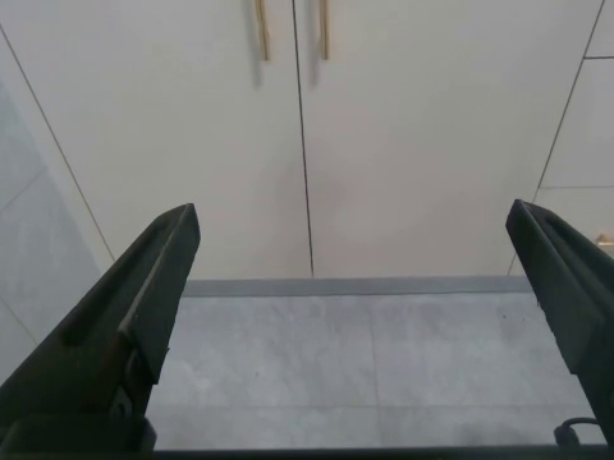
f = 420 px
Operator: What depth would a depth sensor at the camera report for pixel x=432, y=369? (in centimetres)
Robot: 83.7
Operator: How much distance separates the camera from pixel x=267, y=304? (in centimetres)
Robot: 99.4
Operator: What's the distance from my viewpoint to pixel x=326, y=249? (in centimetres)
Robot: 85.0
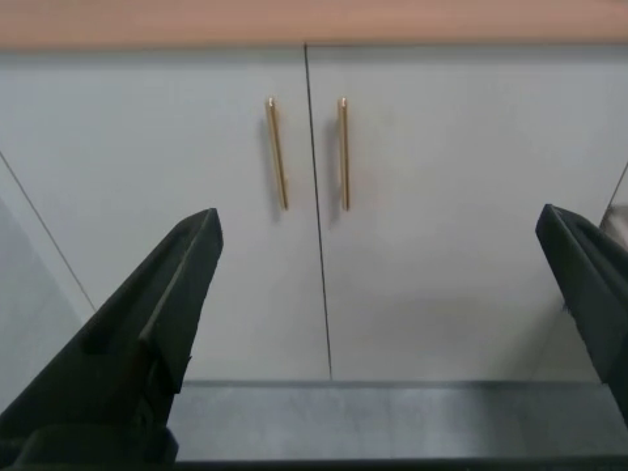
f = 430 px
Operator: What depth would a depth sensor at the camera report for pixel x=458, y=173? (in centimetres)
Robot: 55.0
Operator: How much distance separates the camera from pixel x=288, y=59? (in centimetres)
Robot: 46.7
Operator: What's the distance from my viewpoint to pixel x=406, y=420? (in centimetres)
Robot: 93.6
